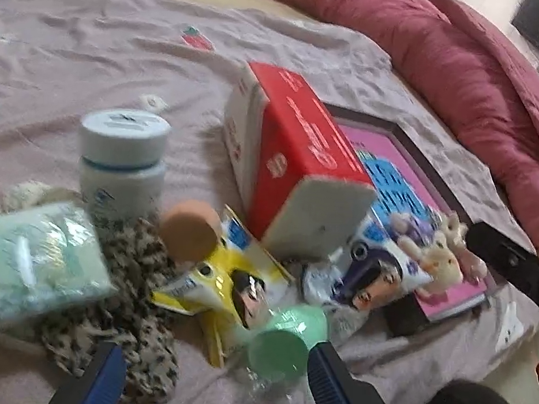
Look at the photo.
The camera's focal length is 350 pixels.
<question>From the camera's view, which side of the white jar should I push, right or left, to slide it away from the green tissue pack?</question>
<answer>left</answer>
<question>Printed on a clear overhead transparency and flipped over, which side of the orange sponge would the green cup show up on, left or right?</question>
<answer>left</answer>
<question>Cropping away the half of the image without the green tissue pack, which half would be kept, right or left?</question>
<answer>left</answer>
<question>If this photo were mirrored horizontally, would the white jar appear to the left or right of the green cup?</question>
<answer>right</answer>
